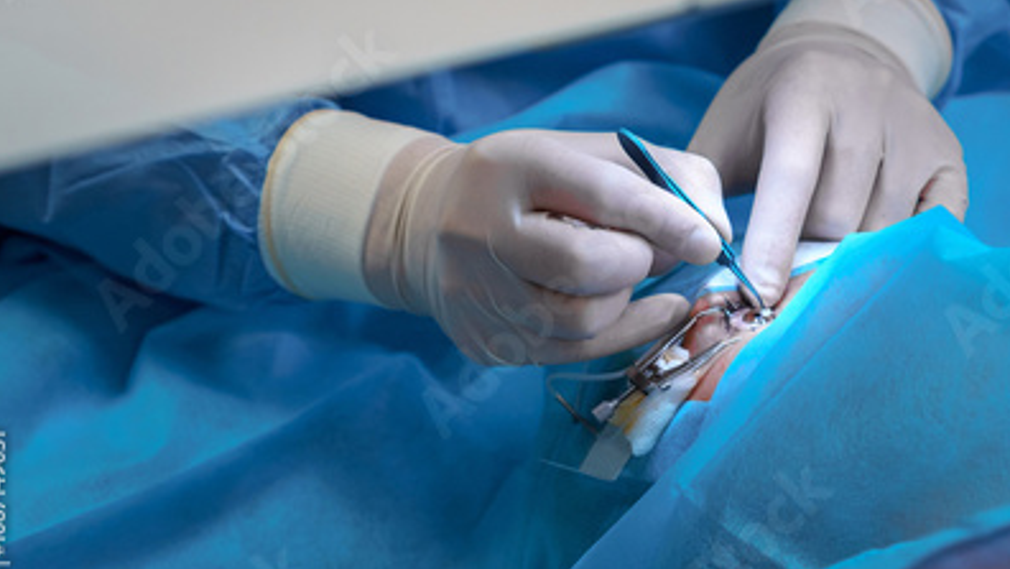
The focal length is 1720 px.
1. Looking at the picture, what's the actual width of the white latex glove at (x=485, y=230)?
10.1 cm.
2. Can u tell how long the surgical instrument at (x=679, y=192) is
10.3 cm.
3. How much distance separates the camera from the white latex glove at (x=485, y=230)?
76.2 cm.
